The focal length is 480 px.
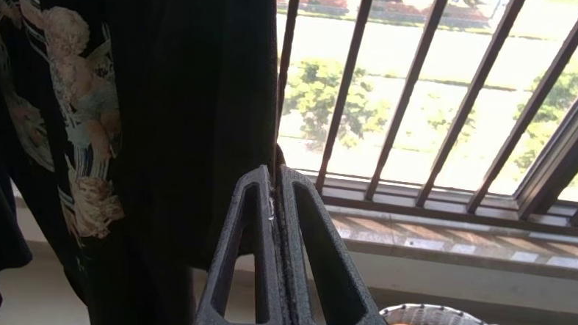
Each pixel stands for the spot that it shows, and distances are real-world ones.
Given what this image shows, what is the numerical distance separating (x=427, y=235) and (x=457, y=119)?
30.3 centimetres

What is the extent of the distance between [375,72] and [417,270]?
551 mm

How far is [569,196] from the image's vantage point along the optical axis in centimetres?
132.4

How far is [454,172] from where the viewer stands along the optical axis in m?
1.275

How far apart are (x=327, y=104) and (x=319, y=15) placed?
213 mm

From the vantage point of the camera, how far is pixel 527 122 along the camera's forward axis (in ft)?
3.846

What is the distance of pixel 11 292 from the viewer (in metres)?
1.254

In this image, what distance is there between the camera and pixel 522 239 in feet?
4.262

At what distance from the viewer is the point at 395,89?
1105 millimetres

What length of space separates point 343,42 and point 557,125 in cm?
55.3

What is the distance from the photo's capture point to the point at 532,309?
140.5 centimetres

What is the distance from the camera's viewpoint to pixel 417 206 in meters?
1.244

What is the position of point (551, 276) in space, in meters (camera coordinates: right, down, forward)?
(0.659, 0.292, 1.279)

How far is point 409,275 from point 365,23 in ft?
2.250

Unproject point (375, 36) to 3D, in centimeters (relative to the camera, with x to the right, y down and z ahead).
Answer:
(17.1, -25.3, 102.5)

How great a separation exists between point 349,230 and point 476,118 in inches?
15.41

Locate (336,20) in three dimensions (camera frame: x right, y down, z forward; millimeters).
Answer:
(89, -282, 1003)

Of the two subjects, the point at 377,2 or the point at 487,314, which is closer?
the point at 377,2

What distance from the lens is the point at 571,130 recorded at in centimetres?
117.4
